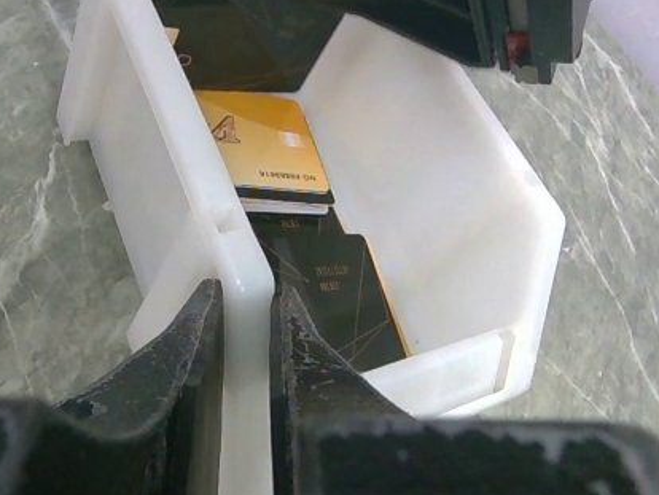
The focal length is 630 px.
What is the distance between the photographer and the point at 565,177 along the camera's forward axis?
15.53 inches

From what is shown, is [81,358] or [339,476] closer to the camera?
[339,476]

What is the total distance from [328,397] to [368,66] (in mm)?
201

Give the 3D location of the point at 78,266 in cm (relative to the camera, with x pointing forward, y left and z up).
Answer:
(21.1, 8.7, -0.7)

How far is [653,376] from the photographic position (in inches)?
14.15

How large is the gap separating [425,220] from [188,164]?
119 millimetres

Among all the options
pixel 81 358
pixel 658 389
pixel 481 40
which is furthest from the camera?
pixel 658 389

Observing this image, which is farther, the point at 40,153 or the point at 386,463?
the point at 40,153

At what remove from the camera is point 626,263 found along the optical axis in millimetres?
391

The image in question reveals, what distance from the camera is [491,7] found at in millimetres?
162

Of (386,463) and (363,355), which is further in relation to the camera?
(363,355)

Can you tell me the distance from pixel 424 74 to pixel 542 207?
6.9 centimetres

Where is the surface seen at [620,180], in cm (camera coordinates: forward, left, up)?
(42.8, -19.3, 4.5)

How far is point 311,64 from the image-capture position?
269 millimetres

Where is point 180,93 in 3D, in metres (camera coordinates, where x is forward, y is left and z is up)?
(0.156, 0.038, 0.039)

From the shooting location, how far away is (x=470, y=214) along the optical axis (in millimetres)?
226

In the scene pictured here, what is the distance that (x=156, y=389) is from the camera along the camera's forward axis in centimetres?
8.5

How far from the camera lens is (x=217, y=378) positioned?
0.375 feet

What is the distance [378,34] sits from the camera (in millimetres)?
254

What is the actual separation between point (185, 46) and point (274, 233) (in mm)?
78

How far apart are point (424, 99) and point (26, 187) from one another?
149mm

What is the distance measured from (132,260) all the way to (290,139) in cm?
8.6

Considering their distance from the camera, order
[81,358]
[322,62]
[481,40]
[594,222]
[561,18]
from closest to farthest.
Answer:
1. [561,18]
2. [481,40]
3. [81,358]
4. [322,62]
5. [594,222]
